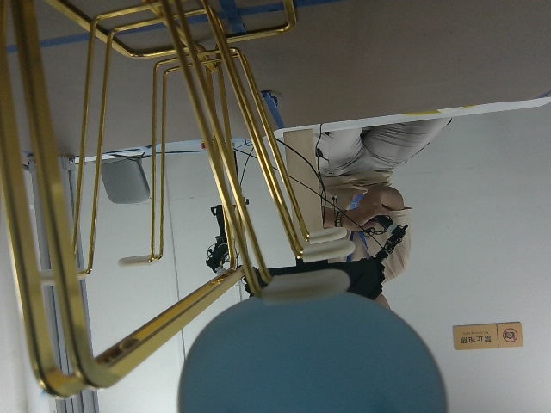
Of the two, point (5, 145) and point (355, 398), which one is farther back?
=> Point (355, 398)
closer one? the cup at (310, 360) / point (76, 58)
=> The cup at (310, 360)
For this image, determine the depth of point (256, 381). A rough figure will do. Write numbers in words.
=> Sixteen centimetres
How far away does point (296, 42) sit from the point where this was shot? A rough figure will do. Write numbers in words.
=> Thirty-two centimetres
